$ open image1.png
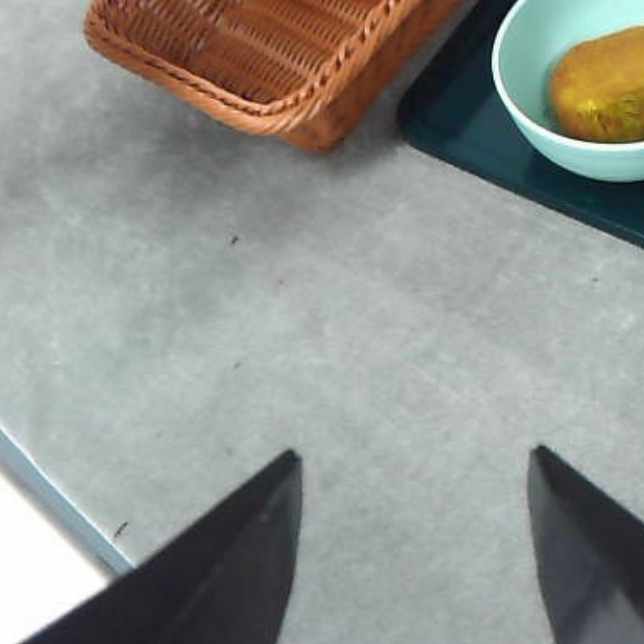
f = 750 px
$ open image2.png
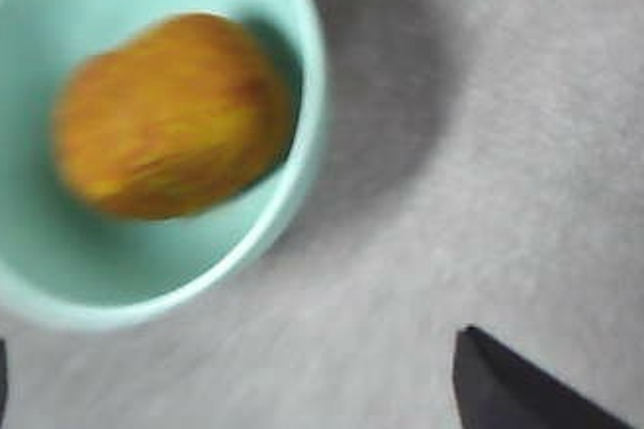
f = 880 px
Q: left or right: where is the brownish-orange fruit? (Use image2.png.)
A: left
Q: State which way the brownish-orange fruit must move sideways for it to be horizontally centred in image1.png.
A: left
